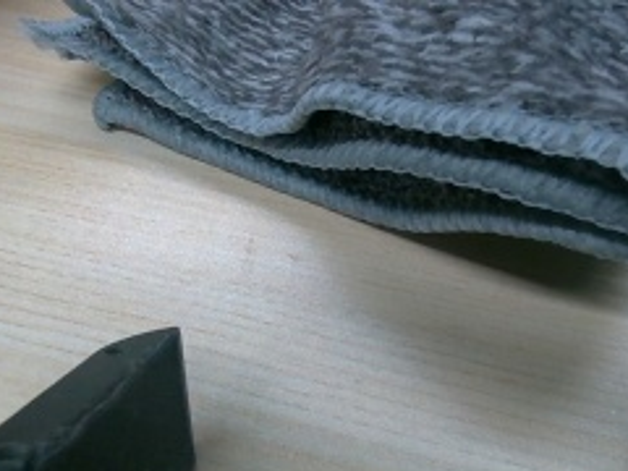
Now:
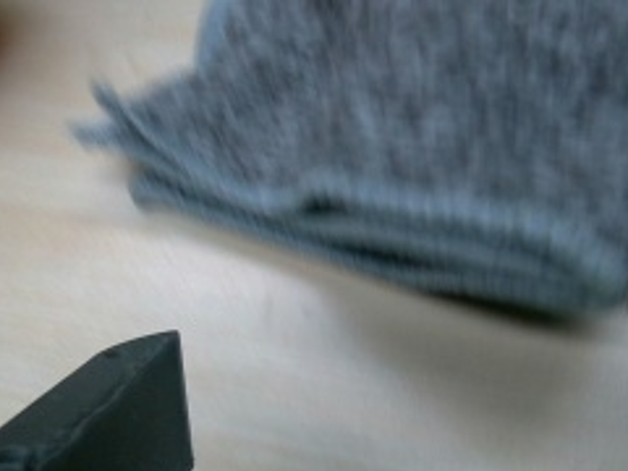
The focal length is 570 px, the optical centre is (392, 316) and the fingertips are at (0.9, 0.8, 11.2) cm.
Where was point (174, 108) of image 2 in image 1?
[150, 7]
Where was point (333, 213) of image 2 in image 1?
[336, 134]
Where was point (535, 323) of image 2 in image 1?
[556, 286]
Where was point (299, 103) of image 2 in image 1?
[297, 13]
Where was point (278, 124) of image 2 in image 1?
[272, 34]
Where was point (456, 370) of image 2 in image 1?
[466, 333]
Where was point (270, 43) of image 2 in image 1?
out of view
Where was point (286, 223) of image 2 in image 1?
[276, 152]
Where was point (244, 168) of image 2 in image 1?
[230, 82]
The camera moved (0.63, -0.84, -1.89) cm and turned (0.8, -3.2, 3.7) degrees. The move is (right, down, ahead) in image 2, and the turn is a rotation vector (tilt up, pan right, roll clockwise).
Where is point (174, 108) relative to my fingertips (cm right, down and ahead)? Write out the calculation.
Same point in image 1: (150, 7)
Lens distortion: small
Without the rotation = (150, 7) rotated by (-0.8, 3.2, -3.7) degrees = (170, 39)
Disparity in y = 39 - 108 = -69 px
Pixels from centre = 39 - 316 = -277 px
Depth = (focal length · move down - pixels from centre · move ahead) / disparity = (570 · (-0.84) - (-277) · (-1.89)) / (-69) = (-478.8 - 523.53) / (-69) = -1002.33 / (-69) = 14.5 cm
Right of the camera = (x - centre x) · depth / focal length = (174 - 392) · 14.5 / 570 = -5.5 cm
Down from the camera = (y - centre y) · depth / focal length = (108 - 316) · 14.5 / 570 = -5.3 cm
From the fingertips = (right, down, depth) - fingertips = (-5.5, -5.3, 14.5) - (0.9, 0.8, 11.2) = (-6.4, -6.1, 3.3) cm
Between the fingers? no
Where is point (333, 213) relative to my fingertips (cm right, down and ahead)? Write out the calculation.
Same point in image 1: (336, 134)
Lens distortion: small
Without the rotation = (336, 134) rotated by (-0.8, 3.2, -3.7) degrees = (357, 146)
Disparity in y = 146 - 213 = -67 px
Pixels from centre = 146 - 316 = -170 px
Depth = (focal length · move down - pixels from centre · move ahead) / disparity = (570 · (-0.84) - (-170) · (-1.89)) / (-67) = (-478.8 - 321.3) / (-67) = -800.1 / (-67) = 11.9 cm
Right of the camera = (x - centre x) · depth / focal length = (333 - 392) · 11.9 / 570 = -1.2 cm
Down from the camera = (y - centre y) · depth / focal length = (213 - 316) · 11.9 / 570 = -2.2 cm
From the fingertips = (right, down, depth) - fingertips = (-1.2, -2.2, 11.9) - (0.9, 0.8, 11.2) = (-2.1, -3.0, 0.7) cm
Between the fingers? no
